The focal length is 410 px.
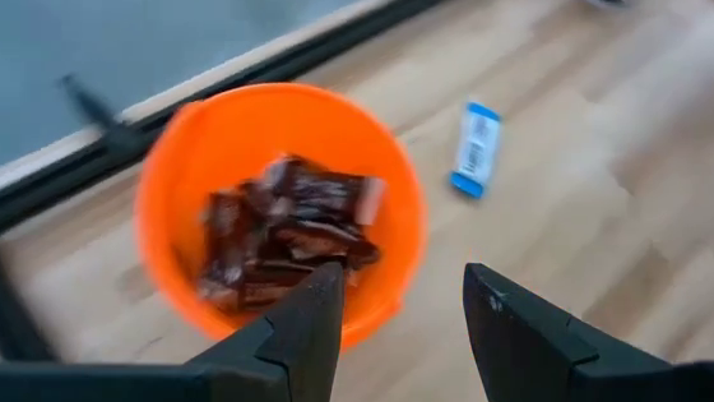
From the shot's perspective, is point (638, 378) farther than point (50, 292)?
No

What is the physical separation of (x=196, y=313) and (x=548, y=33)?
0.458m

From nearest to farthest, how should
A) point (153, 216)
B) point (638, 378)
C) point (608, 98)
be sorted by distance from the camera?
point (638, 378) → point (153, 216) → point (608, 98)

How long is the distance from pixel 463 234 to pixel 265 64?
8.86 inches

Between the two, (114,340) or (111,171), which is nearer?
(114,340)

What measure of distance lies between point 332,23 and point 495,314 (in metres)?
0.369

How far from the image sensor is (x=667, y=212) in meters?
0.408

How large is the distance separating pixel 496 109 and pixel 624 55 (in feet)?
0.648

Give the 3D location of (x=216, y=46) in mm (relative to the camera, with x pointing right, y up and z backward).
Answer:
(-165, 181, -494)

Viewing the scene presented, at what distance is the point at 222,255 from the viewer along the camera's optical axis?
0.836ft

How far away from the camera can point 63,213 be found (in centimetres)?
30.4

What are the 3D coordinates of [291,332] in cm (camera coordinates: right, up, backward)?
(-1.1, -2.2, -6.8)

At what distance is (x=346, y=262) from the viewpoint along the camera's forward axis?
0.278 m

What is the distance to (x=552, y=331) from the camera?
6.7cm

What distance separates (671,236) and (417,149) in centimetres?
27.3

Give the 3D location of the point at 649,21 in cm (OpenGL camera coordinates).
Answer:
(36.1, 22.2, -49.9)

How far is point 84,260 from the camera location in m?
0.297

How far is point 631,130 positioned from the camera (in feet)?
1.427

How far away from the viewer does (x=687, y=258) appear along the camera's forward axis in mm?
394

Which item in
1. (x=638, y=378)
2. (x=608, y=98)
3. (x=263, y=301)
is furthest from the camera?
(x=608, y=98)

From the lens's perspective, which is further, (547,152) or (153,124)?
(547,152)

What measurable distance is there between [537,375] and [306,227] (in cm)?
19.9

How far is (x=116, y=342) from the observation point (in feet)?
0.930
